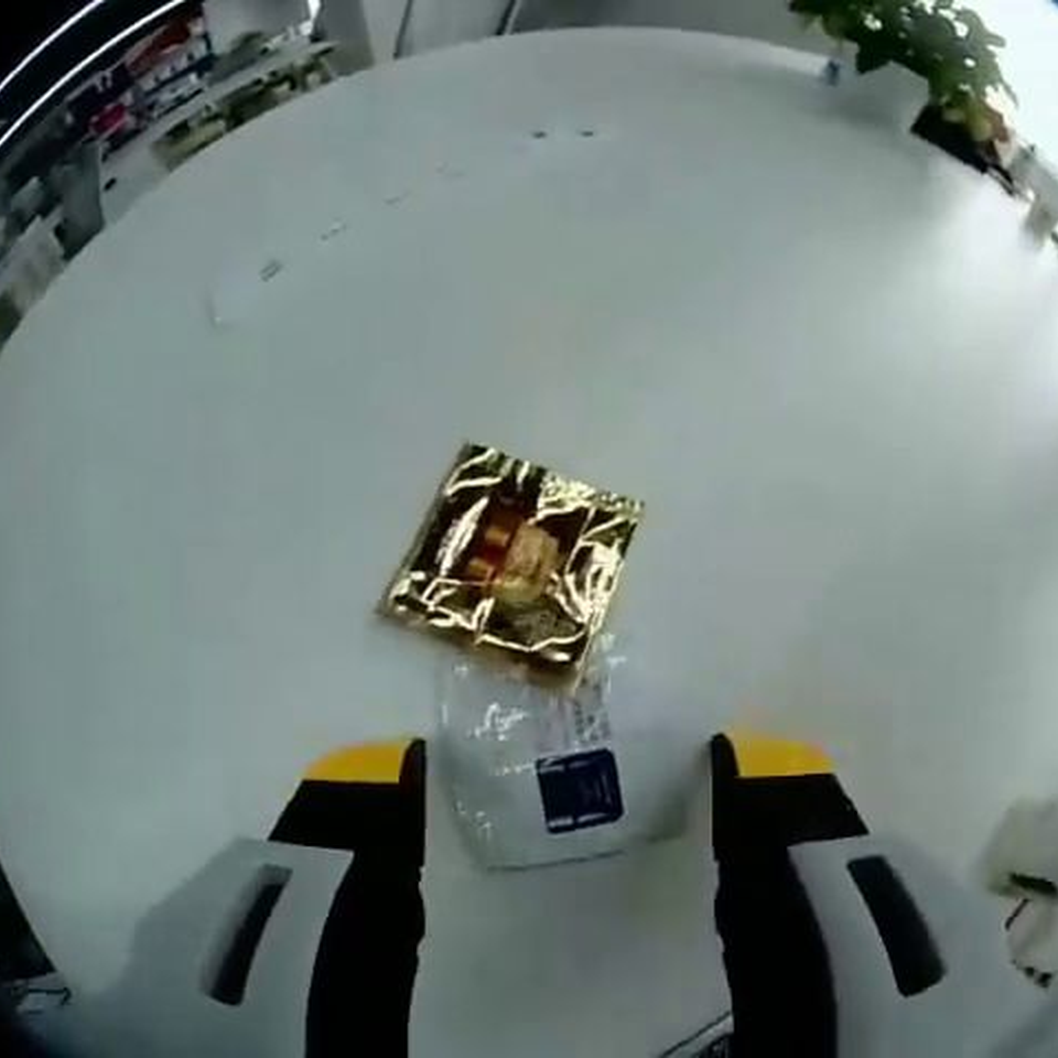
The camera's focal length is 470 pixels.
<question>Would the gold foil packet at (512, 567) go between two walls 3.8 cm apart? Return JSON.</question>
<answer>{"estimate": false}</answer>
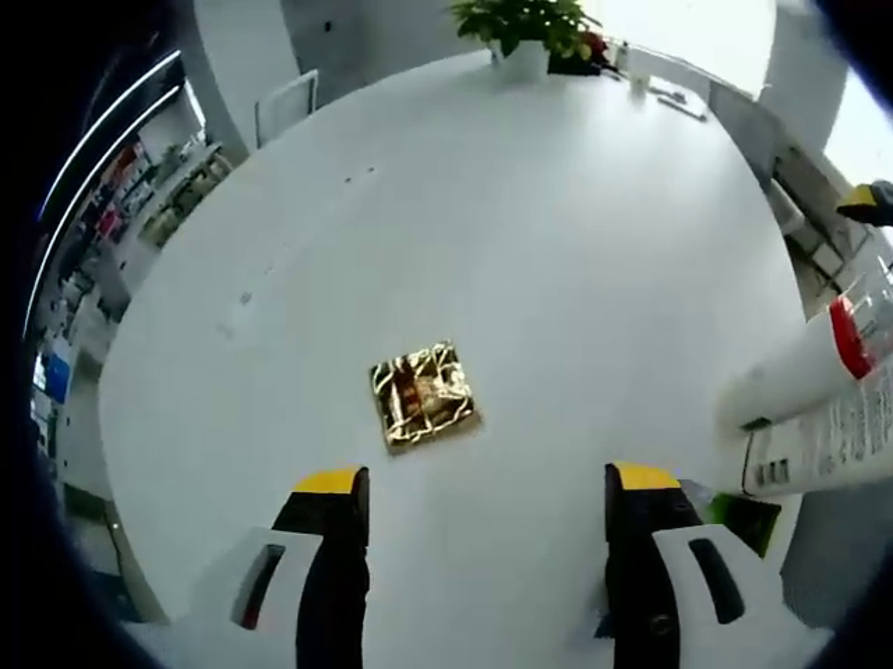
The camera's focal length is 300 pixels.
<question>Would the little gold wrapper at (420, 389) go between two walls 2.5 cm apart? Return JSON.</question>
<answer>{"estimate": false}</answer>
